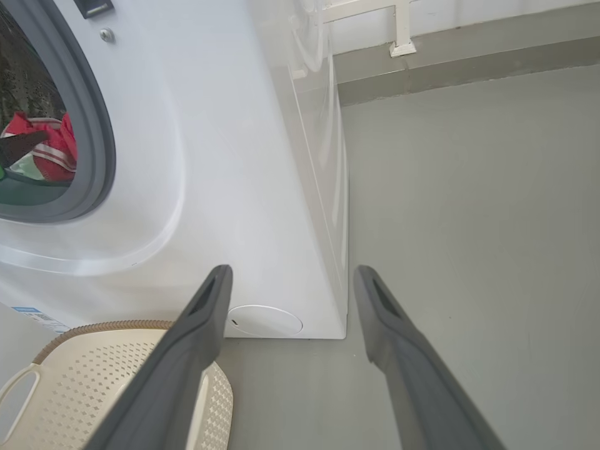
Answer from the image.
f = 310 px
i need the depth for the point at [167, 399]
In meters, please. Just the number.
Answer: 0.059
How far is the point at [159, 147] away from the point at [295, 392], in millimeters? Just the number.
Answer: 354
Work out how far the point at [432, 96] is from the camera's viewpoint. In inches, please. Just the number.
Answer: 33.2
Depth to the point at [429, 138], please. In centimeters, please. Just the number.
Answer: 72.1
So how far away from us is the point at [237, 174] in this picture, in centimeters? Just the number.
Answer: 22.0
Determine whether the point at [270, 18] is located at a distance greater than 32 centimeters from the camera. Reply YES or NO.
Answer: NO.
